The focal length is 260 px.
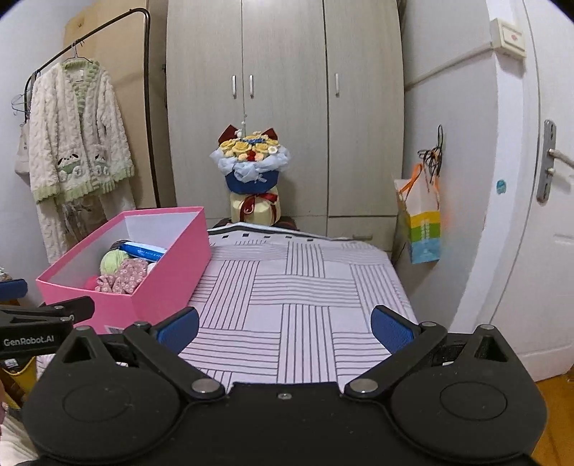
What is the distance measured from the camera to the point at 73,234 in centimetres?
128.9

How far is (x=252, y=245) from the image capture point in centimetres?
60.2

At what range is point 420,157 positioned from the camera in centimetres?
78.9

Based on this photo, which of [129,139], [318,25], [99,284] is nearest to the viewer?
[99,284]

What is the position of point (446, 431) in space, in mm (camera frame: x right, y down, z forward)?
(32, 36, 37)

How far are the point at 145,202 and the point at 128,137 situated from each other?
0.375 m

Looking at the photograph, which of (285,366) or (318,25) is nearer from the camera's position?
(285,366)

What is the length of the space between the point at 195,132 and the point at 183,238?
0.852 meters

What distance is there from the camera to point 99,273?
429 mm

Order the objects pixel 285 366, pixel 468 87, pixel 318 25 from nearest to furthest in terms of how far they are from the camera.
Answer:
1. pixel 285 366
2. pixel 468 87
3. pixel 318 25

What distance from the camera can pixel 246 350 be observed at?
1.095 ft

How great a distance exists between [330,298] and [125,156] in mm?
1186

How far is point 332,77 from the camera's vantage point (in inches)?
37.27

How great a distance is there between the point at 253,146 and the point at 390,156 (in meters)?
0.624

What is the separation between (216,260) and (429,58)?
1.027 metres

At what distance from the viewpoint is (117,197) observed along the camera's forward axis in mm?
1183

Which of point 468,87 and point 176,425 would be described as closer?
point 176,425

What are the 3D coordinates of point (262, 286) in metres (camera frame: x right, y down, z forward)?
(-0.039, 0.066, 0.463)

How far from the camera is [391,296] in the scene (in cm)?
43.3

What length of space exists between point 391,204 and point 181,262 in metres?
1.066

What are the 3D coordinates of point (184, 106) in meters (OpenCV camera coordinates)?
(-0.438, -0.624, 0.999)

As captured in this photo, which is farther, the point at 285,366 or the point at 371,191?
the point at 371,191

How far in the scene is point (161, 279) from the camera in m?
0.324
